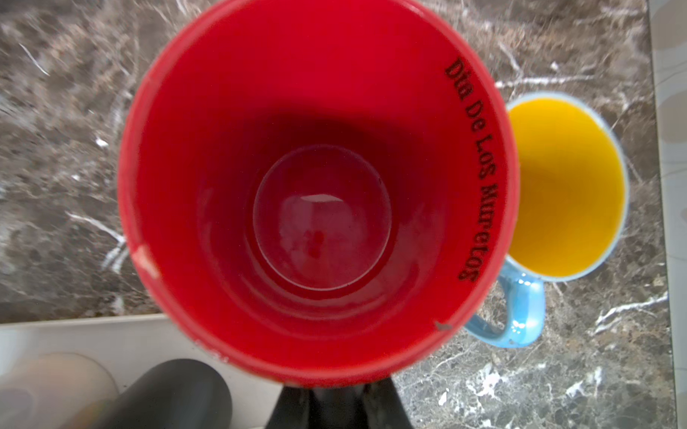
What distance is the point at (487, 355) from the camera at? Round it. 0.24 metres
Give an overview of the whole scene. A large red cup with dark lettering inside its rim is seen from above, close to the camera. Beside it on the right is a light blue mug with a yellow interior, and both are over a brown and grey marble-patterned surface. Black gripper parts show at the bottom edge, with a pale surface and rounded white and black shapes at the lower left.
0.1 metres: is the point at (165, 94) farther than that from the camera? No
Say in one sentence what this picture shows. The picture shows a top-down view of a red cup next to a light blue mug with a yellow inside, over a marble-patterned surface.
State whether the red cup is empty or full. Empty
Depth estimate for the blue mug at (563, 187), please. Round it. 0.15 metres
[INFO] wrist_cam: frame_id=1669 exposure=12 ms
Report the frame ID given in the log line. The frame ID is 1669.
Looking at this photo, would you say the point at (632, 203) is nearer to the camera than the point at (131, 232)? No
